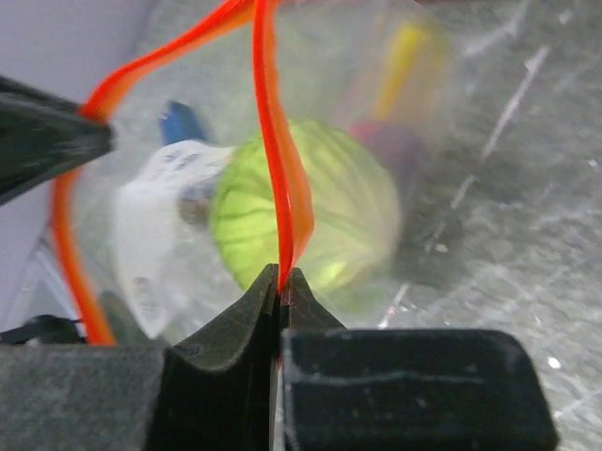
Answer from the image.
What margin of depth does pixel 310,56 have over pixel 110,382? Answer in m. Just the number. 0.396
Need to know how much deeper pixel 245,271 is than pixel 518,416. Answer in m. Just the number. 0.165
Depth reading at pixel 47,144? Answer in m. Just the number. 0.154
